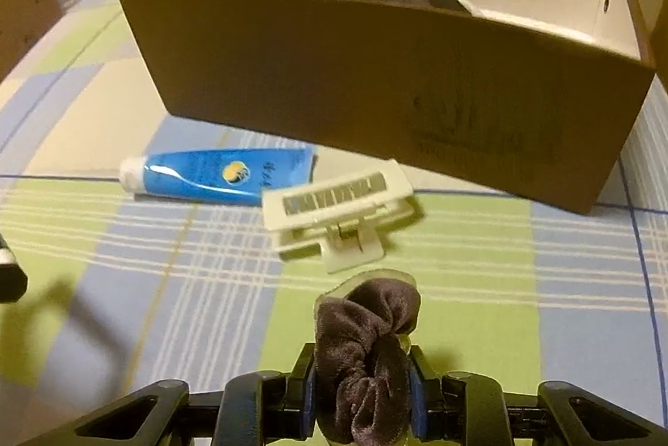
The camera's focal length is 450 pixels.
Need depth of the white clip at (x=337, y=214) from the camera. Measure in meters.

0.243

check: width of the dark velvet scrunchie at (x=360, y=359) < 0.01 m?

No.

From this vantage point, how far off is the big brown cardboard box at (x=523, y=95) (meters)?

0.210

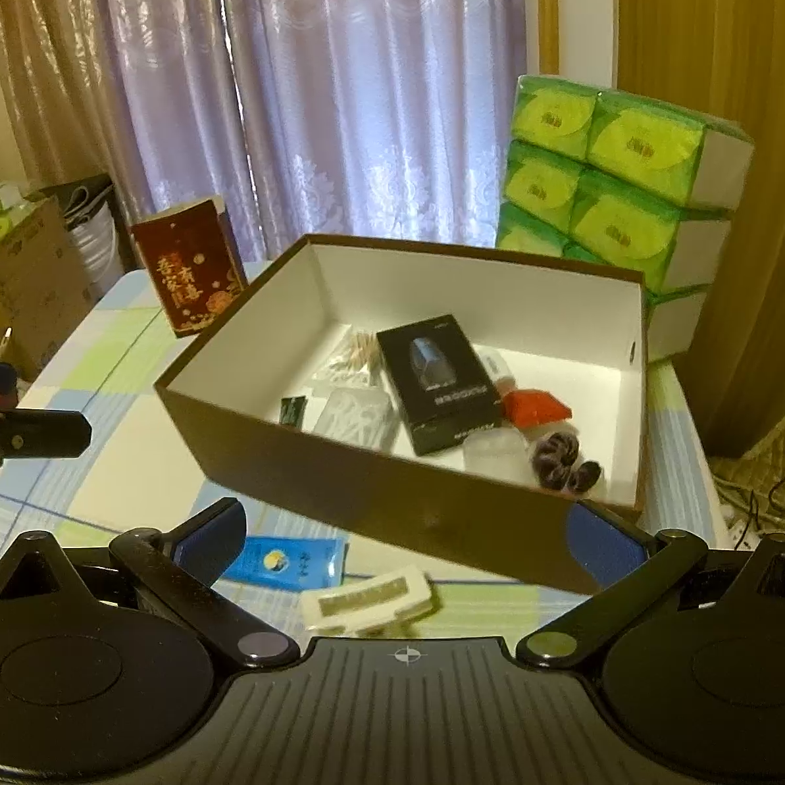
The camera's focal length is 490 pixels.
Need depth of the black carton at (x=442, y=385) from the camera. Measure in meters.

0.415

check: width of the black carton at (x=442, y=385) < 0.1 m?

Yes.

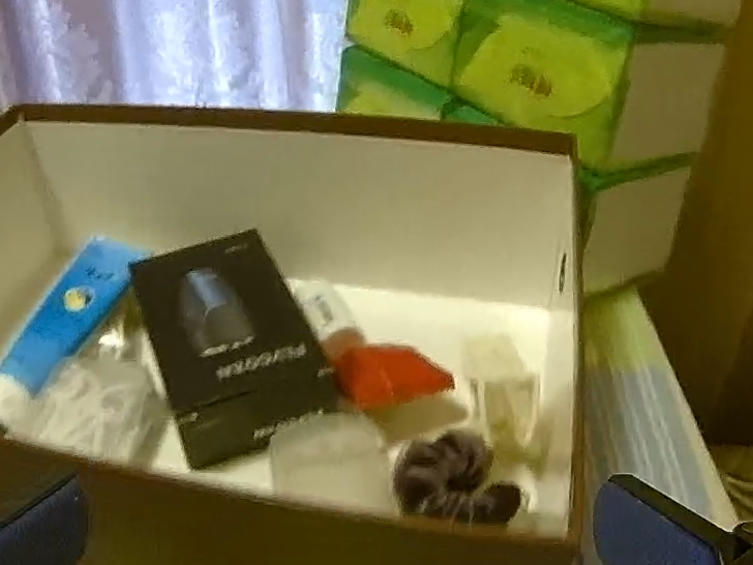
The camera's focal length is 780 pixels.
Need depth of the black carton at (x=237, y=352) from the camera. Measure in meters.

0.373

